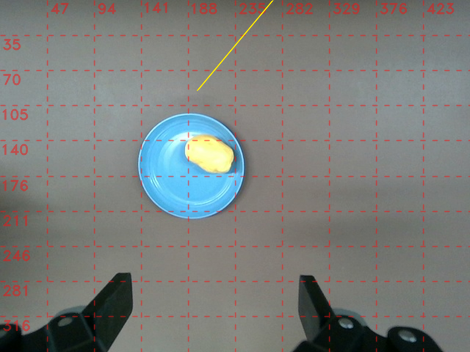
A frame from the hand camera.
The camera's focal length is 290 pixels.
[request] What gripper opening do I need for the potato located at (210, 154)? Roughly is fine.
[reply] ~0.06 meters.
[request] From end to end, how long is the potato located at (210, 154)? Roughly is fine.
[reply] ~0.09 meters.
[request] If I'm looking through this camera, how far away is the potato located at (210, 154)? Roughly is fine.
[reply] ~0.50 meters.
